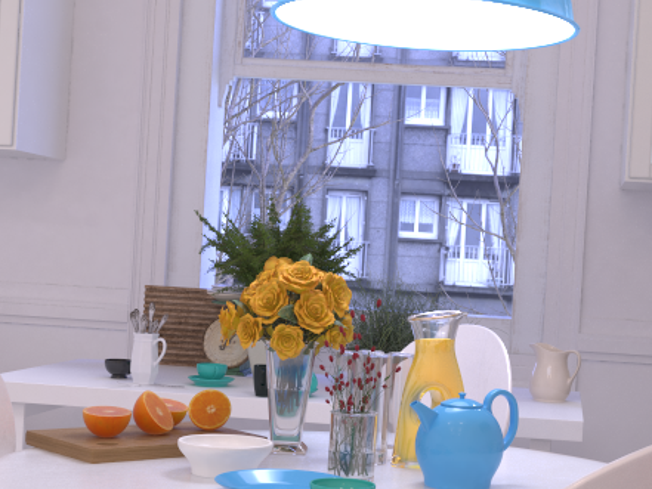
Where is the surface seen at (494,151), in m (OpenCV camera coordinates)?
(0.96, -0.53, 7.45)

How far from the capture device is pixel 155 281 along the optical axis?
170 inches

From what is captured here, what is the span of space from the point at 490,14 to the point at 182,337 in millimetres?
1717

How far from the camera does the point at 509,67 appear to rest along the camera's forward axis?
4255 mm

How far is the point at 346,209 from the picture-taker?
7594 mm

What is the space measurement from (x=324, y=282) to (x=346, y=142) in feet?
17.8

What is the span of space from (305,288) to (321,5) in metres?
0.66

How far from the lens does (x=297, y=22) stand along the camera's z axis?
254 cm

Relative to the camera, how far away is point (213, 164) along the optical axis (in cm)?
441

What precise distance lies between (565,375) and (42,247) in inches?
72.8

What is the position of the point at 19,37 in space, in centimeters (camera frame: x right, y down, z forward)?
(-90, -61, 400)

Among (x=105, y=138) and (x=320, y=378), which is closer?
(x=320, y=378)

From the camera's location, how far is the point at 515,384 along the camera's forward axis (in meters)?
4.09

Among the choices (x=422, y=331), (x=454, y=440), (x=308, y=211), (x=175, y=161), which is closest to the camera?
(x=454, y=440)

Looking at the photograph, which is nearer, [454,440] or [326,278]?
[454,440]

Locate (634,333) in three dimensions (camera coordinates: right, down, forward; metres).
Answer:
(0.96, 0.28, 4.02)

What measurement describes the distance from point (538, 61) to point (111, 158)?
142cm

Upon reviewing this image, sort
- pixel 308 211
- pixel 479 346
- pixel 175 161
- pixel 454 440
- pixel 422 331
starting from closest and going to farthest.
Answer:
pixel 454 440, pixel 422 331, pixel 479 346, pixel 308 211, pixel 175 161

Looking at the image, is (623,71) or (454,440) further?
(623,71)

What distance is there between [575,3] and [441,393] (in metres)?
2.21

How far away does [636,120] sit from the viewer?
365 cm

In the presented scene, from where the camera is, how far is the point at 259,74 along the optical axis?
4.40 m

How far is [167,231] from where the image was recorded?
4322mm
